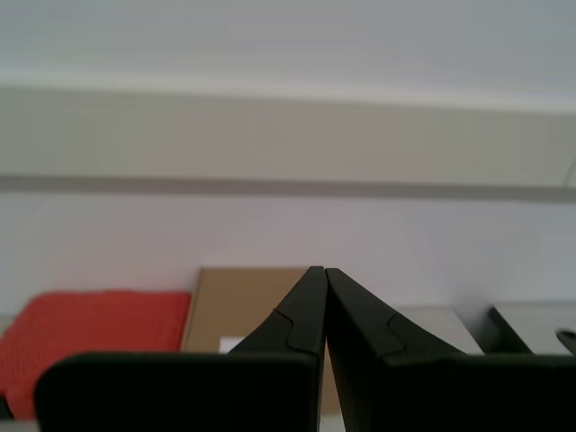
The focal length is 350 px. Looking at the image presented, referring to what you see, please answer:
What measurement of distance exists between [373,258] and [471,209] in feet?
0.615

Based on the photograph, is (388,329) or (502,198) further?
(502,198)

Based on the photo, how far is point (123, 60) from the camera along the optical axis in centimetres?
43.0

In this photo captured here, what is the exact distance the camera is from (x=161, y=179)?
20.44 inches

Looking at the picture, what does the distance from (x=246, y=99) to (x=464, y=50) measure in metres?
0.303

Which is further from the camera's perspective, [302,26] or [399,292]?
[399,292]

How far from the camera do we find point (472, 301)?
0.699 meters

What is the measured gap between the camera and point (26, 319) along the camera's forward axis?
0.556 metres

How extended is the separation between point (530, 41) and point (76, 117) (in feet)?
2.032

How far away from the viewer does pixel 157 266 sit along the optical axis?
601 millimetres

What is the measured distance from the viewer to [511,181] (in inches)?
22.40

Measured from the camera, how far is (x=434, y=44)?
45.8cm

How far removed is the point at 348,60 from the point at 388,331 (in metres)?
0.462

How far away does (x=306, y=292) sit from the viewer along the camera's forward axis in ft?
0.282

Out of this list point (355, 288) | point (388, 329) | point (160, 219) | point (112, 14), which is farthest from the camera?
point (160, 219)

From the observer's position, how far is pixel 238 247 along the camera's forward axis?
59.5cm

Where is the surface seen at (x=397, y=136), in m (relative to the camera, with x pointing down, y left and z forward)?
(-0.118, -0.151, 0.506)

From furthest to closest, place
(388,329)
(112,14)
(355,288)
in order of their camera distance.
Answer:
(112,14) → (355,288) → (388,329)

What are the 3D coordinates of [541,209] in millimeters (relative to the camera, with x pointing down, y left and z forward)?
(-15, -445, 621)

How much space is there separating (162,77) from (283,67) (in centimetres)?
15.7

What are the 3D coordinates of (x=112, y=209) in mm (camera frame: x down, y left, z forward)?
(-13, 280, 538)

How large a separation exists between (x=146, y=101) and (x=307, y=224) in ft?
0.980

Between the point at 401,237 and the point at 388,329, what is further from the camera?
the point at 401,237
